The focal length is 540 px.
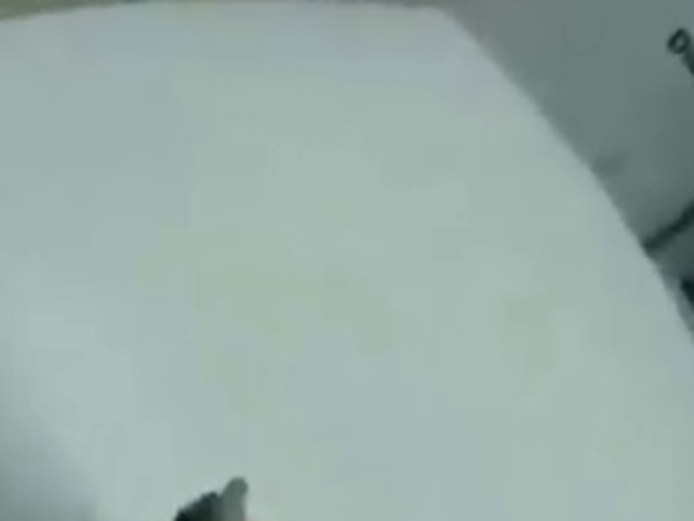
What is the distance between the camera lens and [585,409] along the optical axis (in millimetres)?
435

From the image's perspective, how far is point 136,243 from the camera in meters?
0.292

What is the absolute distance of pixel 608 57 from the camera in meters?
2.034

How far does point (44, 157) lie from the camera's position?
290 mm

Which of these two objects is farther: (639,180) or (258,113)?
(639,180)

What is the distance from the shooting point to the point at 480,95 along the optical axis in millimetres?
646

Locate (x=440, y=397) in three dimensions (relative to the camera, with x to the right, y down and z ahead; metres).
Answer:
(0.065, 0.089, 0.352)

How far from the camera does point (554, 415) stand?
408 mm

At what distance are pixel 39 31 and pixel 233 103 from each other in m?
0.166

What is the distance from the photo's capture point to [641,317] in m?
0.586

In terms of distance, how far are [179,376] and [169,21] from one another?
32.0 centimetres

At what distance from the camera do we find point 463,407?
35.8 cm

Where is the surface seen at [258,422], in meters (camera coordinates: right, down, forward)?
(-0.044, 0.086, 0.275)

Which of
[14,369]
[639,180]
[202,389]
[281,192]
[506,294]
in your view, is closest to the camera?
[14,369]

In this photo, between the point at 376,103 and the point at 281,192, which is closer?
the point at 281,192

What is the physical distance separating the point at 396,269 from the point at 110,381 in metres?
0.219

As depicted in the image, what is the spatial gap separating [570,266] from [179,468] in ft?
1.457

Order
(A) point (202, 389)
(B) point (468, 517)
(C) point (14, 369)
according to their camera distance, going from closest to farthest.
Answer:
(C) point (14, 369), (A) point (202, 389), (B) point (468, 517)

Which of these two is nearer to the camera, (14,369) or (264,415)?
(14,369)

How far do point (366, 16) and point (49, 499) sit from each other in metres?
0.601

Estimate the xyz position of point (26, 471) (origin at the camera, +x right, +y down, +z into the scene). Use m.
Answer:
(-0.139, 0.096, 0.199)

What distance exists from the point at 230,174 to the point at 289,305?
0.101 metres

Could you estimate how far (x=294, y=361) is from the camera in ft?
1.008
